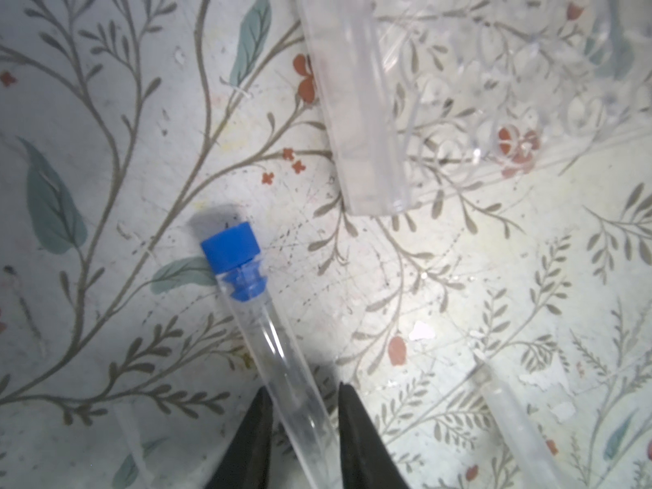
estimated depth of pixel <16, 291> (cm): 7.8
pixel <225, 88> distance to camera (cm): 8.5
pixel <24, 59> distance from viewpoint (cm): 7.3
pixel <267, 195> to pixel <24, 59> dist (cm): 7.8
camera-to-pixel <267, 195> distance (cm): 9.0
